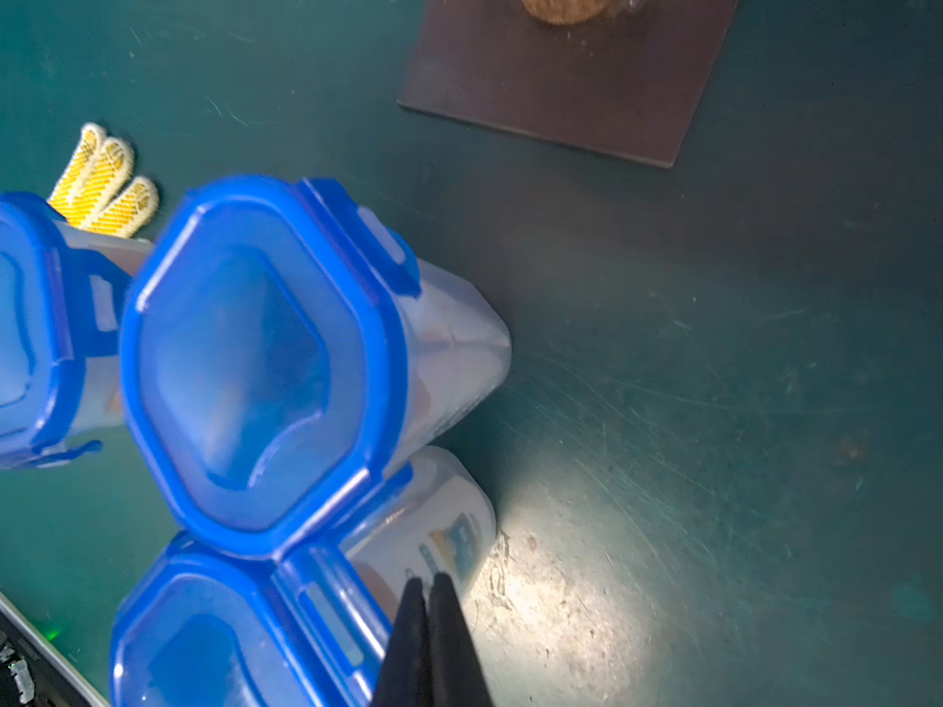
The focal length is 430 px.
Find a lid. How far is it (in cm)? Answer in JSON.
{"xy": [248, 273], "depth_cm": 11.1}
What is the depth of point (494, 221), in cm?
22.7
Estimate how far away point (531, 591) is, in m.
0.23
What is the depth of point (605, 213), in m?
0.21
